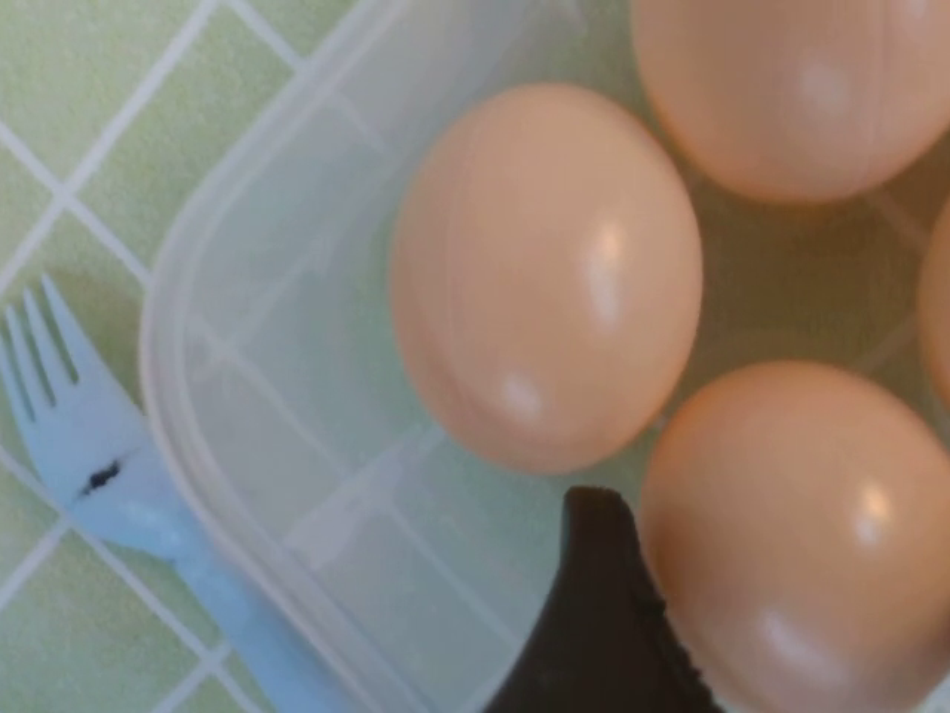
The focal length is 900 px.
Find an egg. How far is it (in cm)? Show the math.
Location: (545, 260)
Opposite edges: (546, 85), (546, 473)
Apparent size = 473 − 85 = 388 px
True size ≈ 5.4 cm
Depth = focal length × true size ÷ apparent size = 900 × 5.4 ÷ 388 = 12.5 cm
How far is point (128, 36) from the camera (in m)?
0.17
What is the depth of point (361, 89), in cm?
16.2
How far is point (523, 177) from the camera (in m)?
0.12
